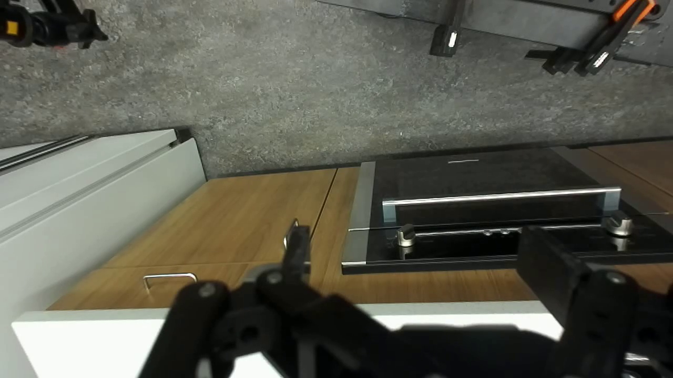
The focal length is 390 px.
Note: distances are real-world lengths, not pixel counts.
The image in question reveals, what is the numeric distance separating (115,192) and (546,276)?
113.4cm

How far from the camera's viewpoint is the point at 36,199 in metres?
0.831

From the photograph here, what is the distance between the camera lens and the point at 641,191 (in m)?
0.811

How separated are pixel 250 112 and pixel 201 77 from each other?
0.696 feet

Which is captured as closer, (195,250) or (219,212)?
(195,250)

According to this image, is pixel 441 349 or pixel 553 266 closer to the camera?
pixel 441 349

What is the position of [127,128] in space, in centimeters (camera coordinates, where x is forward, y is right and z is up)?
(152.6, -83.2, 24.4)

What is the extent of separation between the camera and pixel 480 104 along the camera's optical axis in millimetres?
1284

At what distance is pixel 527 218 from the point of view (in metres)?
0.772

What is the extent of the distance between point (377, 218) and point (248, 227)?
333 millimetres

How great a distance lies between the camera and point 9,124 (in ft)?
5.203

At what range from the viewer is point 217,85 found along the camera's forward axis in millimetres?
1416

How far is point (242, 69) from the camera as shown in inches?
54.15

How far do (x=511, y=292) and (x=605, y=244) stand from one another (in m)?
0.199

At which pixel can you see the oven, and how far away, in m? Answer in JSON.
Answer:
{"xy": [488, 209], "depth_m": 0.795}

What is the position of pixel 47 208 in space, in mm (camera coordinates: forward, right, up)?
(865, -650, -42)

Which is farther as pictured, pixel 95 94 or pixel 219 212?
pixel 95 94

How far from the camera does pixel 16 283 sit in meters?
0.739
